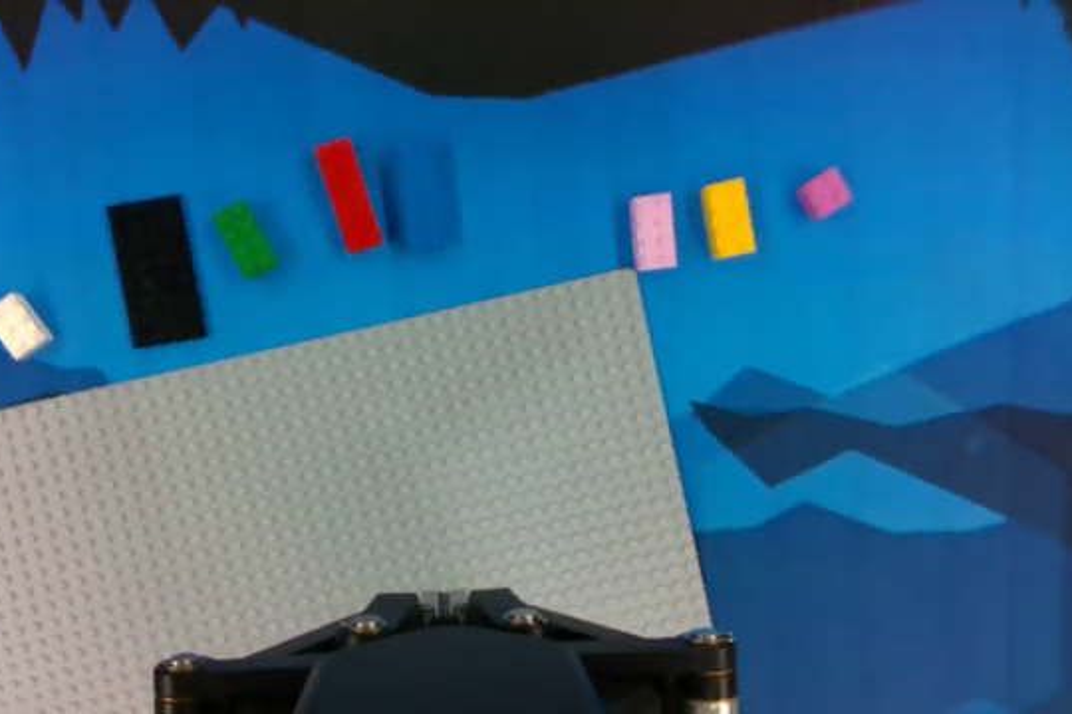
**Question:** For my lab report, what is the width of the longer black block at (x=151, y=268) (millimeters)? Roughly is fine.
**Answer:** 34

**Question:** what length is the longer black block at (x=151, y=268)
Give it in millimeters. Roughly is fine.
**Answer:** 64

**Question:** How far does the grey baseplate at (x=308, y=457) sit from the longer black block at (x=151, y=268) (millimeters)? Roughly is fine.
**Answer:** 110

